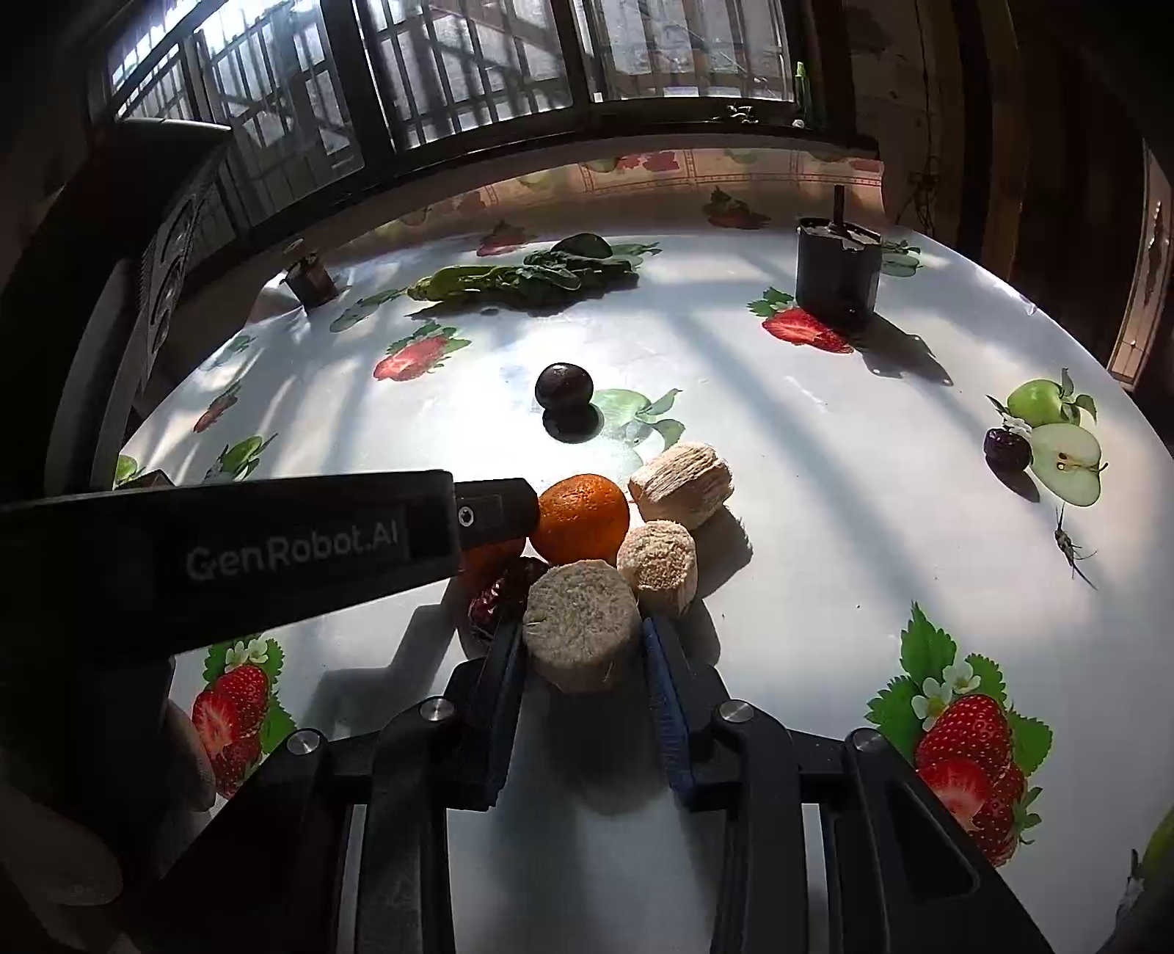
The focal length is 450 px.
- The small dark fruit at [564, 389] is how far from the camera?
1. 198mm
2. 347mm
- 1. 198mm
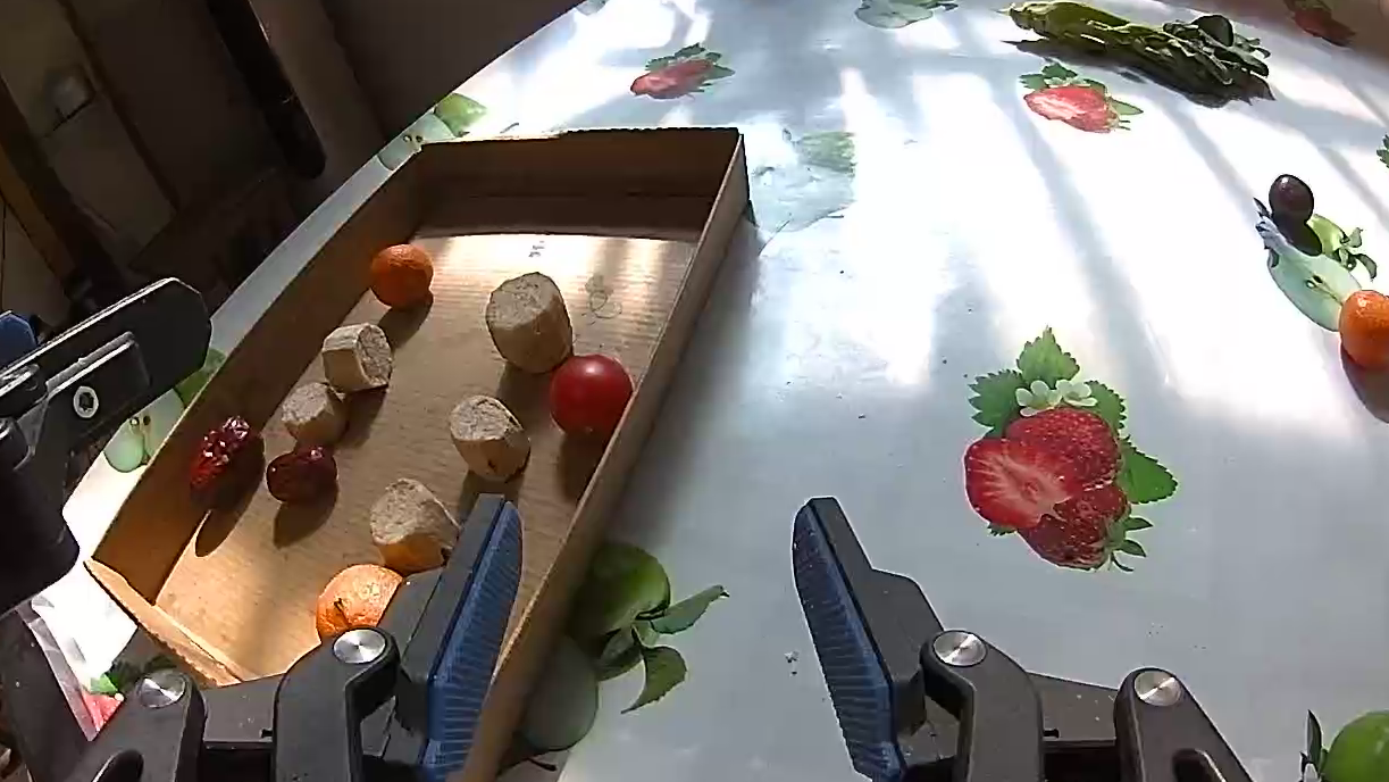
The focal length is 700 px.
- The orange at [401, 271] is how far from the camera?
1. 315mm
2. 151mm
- 1. 315mm
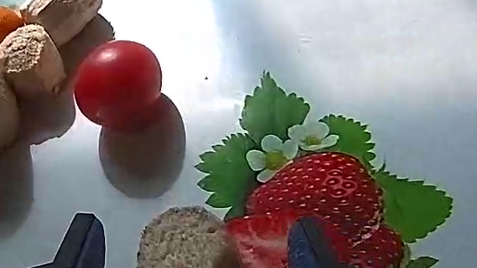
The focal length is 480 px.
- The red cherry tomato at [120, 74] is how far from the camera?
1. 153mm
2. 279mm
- 1. 153mm
